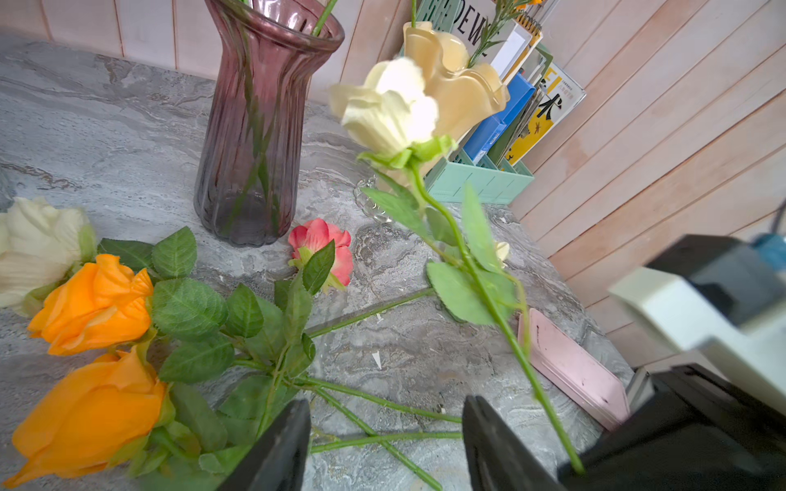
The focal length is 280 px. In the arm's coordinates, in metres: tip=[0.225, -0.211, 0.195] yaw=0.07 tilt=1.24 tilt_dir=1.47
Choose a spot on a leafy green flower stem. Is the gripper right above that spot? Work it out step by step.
Leafy green flower stem: pixel (356, 442)
Where the gripper would land: (282, 468)
Error right in the image ≈ 0.057 m
Error up in the image ≈ 0.019 m
Image right, in the arm's axes = (cos(yaw), sin(yaw)) = (cos(0.07), sin(0.07)) = (0.998, 0.070)
Image up, in the arm's axes = (-sin(yaw), cos(yaw)) = (-0.070, 0.998)
Move = error right · image right + error up · image up = 0.057 · (0.998, 0.070) + 0.019 · (-0.070, 0.998) = (0.056, 0.023) m
New position = tip + move = (0.225, -0.211) + (0.056, 0.023) = (0.281, -0.188) m
Length of the move = √(0.056² + 0.023²) = 0.061 m
Lined up (within 0.02 m)? 0.061 ≥ 0.02, so no
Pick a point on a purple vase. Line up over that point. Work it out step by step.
Purple vase: pixel (274, 55)
Where the gripper would land: (282, 468)
Error right in the image ≈ -0.089 m
Error up in the image ≈ 0.189 m
Image right, in the arm's axes = (cos(yaw), sin(yaw)) = (cos(0.07), sin(0.07)) = (0.998, 0.070)
Image up, in the arm's axes = (-sin(yaw), cos(yaw)) = (-0.070, 0.998)
Move = error right · image right + error up · image up = -0.089 · (0.998, 0.070) + 0.189 · (-0.070, 0.998) = (-0.102, 0.182) m
New position = tip + move = (0.225, -0.211) + (-0.102, 0.182) = (0.123, -0.029) m
Length of the move = √((-0.102)² + 0.182²) = 0.209 m
Lined up to begin with (within 0.02 m)? 0.209 ≥ 0.02, so no
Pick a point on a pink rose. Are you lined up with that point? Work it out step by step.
Pink rose: pixel (312, 236)
Where the gripper would land: (282, 468)
Error right in the image ≈ -0.024 m, after correcting for the viewing angle (in raw pixels, the point is right of the landing spot)
Error up in the image ≈ 0.184 m
Image right, in the arm's axes = (cos(yaw), sin(yaw)) = (cos(0.07), sin(0.07)) = (0.998, 0.070)
Image up, in the arm's axes = (-sin(yaw), cos(yaw)) = (-0.070, 0.998)
Move = error right · image right + error up · image up = -0.024 · (0.998, 0.070) + 0.184 · (-0.070, 0.998) = (-0.037, 0.182) m
New position = tip + move = (0.225, -0.211) + (-0.037, 0.182) = (0.188, -0.029) m
Length of the move = √((-0.037)² + 0.182²) = 0.186 m
Lined up (within 0.02 m)? 0.186 ≥ 0.02, so no
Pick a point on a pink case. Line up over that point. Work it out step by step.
Pink case: pixel (561, 359)
Where the gripper would land: (282, 468)
Error right in the image ≈ 0.378 m
Error up in the image ≈ 0.139 m
Image right, in the arm's axes = (cos(yaw), sin(yaw)) = (cos(0.07), sin(0.07)) = (0.998, 0.070)
Image up, in the arm's axes = (-sin(yaw), cos(yaw)) = (-0.070, 0.998)
Move = error right · image right + error up · image up = 0.378 · (0.998, 0.070) + 0.139 · (-0.070, 0.998) = (0.368, 0.165) m
New position = tip + move = (0.225, -0.211) + (0.368, 0.165) = (0.593, -0.046) m
Length of the move = √(0.368² + 0.165²) = 0.403 m
Lined up to begin with (within 0.02 m)? 0.403 ≥ 0.02, so no
